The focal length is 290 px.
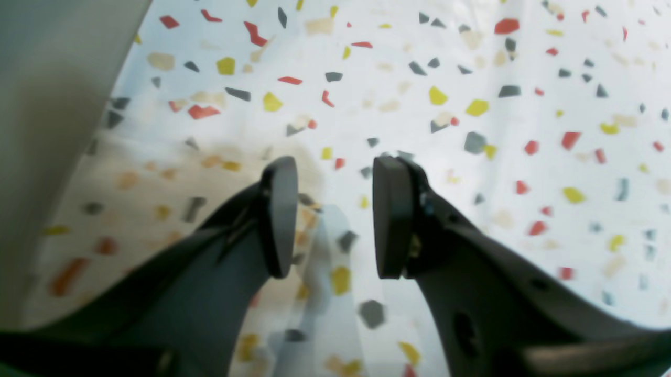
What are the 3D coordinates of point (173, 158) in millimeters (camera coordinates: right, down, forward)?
(-93, -18, 158)

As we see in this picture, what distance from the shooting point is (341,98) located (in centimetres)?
17.2

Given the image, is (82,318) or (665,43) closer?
(82,318)

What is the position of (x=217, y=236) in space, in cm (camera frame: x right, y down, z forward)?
(-3.2, 1.2, 7.3)

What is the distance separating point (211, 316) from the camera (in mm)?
70

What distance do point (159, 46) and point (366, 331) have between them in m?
0.199

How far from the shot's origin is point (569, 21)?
0.607 feet

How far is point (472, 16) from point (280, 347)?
23.0 cm

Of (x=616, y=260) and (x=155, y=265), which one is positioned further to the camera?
(x=616, y=260)

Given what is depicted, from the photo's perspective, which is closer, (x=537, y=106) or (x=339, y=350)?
(x=339, y=350)

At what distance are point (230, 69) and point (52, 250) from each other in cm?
13.3

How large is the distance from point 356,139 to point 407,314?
0.100 m

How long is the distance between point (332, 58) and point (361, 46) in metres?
0.021

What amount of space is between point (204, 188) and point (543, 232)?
19.0 centimetres

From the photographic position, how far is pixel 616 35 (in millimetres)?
184

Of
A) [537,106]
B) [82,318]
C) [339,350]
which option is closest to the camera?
[82,318]

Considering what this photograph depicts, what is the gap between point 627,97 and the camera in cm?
17.5

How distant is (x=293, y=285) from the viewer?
150mm

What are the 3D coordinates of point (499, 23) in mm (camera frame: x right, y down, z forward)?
(103, -110, 184)

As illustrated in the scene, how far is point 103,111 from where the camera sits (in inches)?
6.64

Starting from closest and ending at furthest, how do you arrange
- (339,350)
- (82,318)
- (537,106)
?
(82,318) < (339,350) < (537,106)

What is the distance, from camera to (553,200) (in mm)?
161

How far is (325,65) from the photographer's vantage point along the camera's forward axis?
0.579ft
